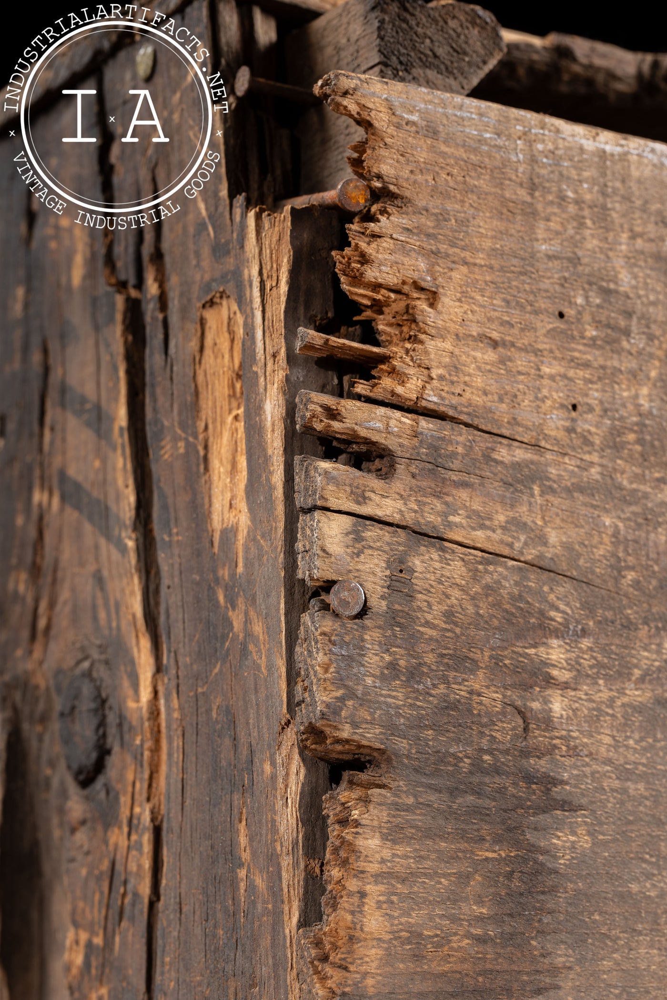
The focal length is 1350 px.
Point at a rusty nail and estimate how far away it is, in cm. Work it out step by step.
Position in the image: (336, 197)
Opposite edges: (278, 204), (370, 193)
Apparent size = √((370 − 278)² + (204 − 193)²) = 93 px
Physical size ≈ 2.4 cm
Depth = focal length × physical size ÷ apparent size = 1350 × 2.4 ÷ 93 = 34.8 cm
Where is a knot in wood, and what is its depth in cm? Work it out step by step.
Position in the image: (83, 728)
Opposite edges: (81, 673), (86, 787)
Apparent size = √((86 − 81)² + (787 − 673)²) = 114 px
Physical size ≈ 3.5 cm
Depth = focal length × physical size ÷ apparent size = 1350 × 3.5 ÷ 114 = 41.4 cm
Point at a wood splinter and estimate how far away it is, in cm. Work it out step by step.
Position in the image: (338, 348)
Opposite edges: (296, 339), (388, 358)
Apparent size = √((388 − 296)² + (358 − 339)²) = 94 px
Physical size ≈ 2.4 cm
Depth = focal length × physical size ÷ apparent size = 1350 × 2.4 ÷ 94 = 34.5 cm
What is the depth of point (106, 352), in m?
0.420
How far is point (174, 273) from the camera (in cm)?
39.3
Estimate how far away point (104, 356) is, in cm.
42.2
